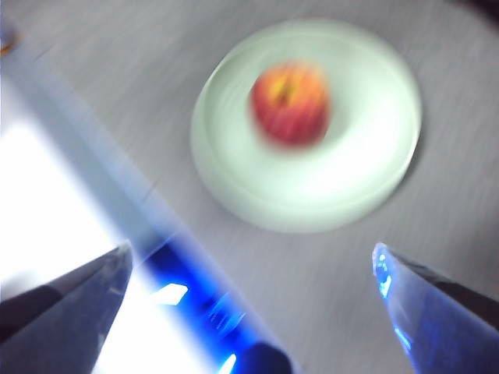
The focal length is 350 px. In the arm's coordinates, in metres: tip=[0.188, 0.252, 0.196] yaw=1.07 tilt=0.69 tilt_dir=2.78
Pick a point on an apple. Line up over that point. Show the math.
Apple: at (290, 97)
Spot straight below the gripper: (276, 278)
Gap right in the image ≈ 0.016 m
Gap up in the image ≈ 0.143 m
Image right, in the arm's axes = (cos(yaw), sin(yaw)) = (cos(1.07), sin(1.07)) = (0.480, 0.877)
Image up, in the arm's axes = (-sin(yaw), cos(yaw)) = (-0.877, 0.480)
Move = gap right × image right + gap up × image up = 0.016 × (0.480, 0.877) + 0.143 × (-0.877, 0.480) = (-0.118, 0.083) m
New position = tip + move = (0.188, 0.252) + (-0.118, 0.083) = (0.070, 0.335) m
Distance to move = √((-0.118)² + 0.083²) = 0.144 m
Lined up before the move (within 0.02 m)? 0.144 ≥ 0.02, so no
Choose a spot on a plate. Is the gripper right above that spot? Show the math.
Plate: at (317, 187)
Spot straight below the gripper: (276, 278)
Gap right in the image ≈ 0.039 m
Gap up in the image ≈ 0.081 m
Image right, in the arm's axes = (cos(yaw), sin(yaw)) = (cos(1.07), sin(1.07)) = (0.480, 0.877)
Image up, in the arm's axes = (-sin(yaw), cos(yaw)) = (-0.877, 0.480)
Move = gap right × image right + gap up × image up = 0.039 × (0.480, 0.877) + 0.081 × (-0.877, 0.480) = (-0.052, 0.073) m
New position = tip + move = (0.188, 0.252) + (-0.052, 0.073) = (0.136, 0.325) m
Distance to move = √((-0.052)² + 0.073²) = 0.090 m
Lined up (within 0.02 m)? 0.090 ≥ 0.02, so no
